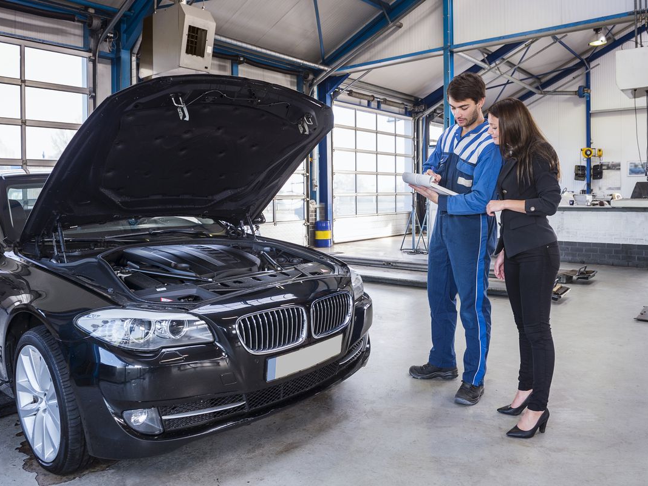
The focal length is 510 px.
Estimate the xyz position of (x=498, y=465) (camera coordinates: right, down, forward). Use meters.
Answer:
(0.64, 0.81, 1.87)

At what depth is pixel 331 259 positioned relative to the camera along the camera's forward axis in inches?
97.6

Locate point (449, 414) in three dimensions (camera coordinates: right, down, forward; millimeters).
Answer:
(568, 779, 2322)

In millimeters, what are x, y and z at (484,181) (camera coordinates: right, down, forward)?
(721, -277, 2302)

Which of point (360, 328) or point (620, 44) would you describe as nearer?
point (360, 328)

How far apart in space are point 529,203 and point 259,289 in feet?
3.59

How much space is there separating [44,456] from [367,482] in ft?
3.73

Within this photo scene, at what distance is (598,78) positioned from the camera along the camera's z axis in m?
14.0

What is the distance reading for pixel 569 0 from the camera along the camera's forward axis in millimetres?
7027

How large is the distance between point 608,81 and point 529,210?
563 inches

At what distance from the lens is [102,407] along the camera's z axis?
1.58 m

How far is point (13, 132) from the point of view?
6.62 meters

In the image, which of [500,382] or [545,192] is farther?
[500,382]

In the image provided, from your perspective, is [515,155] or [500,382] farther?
[500,382]

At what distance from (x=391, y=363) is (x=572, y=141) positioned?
13.8 metres

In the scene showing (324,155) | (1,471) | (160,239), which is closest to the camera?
(1,471)

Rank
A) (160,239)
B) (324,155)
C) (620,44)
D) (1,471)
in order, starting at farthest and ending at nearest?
(620,44) → (324,155) → (160,239) → (1,471)

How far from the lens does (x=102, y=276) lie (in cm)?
177

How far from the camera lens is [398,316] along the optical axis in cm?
428

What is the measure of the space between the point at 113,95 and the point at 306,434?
4.93 feet

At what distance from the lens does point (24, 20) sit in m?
6.50

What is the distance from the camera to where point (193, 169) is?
2.45m

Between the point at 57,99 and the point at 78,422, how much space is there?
6575 mm
